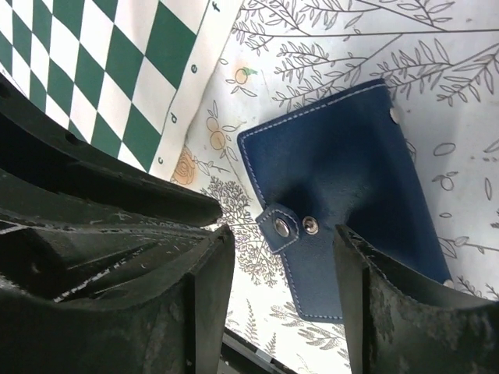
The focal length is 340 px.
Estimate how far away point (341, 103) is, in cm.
13.3
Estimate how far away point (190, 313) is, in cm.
8.3
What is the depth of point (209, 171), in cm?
21.4
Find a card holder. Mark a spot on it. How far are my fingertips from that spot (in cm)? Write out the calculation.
Where the fingertips would meet: pixel (283, 232), depth ≈ 14.9 cm
Card holder: pixel (331, 171), depth ≈ 14.5 cm
Forward = object depth - fingertip depth = 14.5 - 14.9 = -0.4 cm
Right of the fingertips ≈ 2.1 cm
Down from the fingertips ≈ -2.7 cm
Distance = √(forward² + right² + down²) = √((-0.4)² + 2.1² + (-2.7)²) = 3.4 cm
